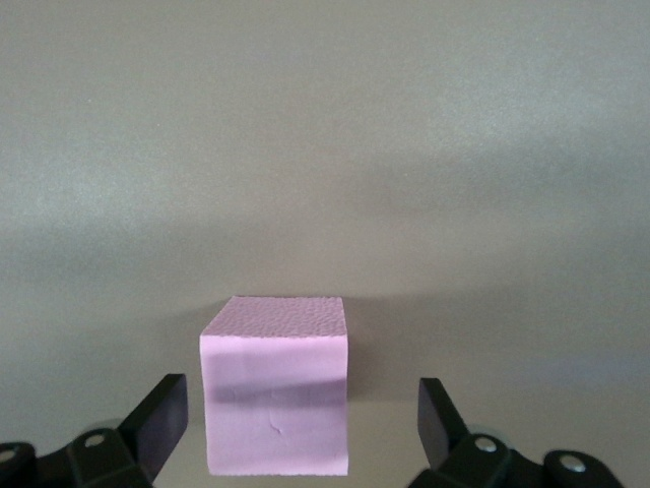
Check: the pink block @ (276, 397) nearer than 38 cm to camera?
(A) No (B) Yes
(B) Yes
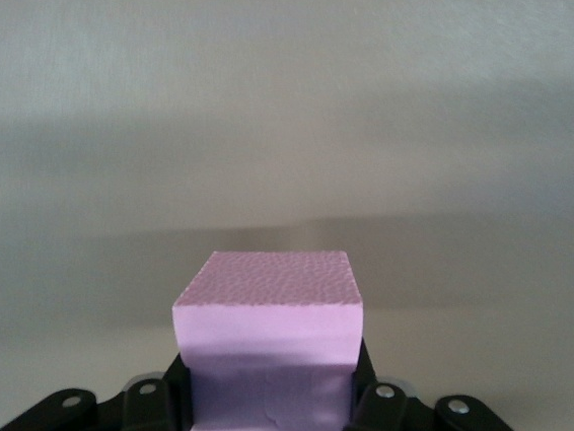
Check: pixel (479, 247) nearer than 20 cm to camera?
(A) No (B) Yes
(A) No
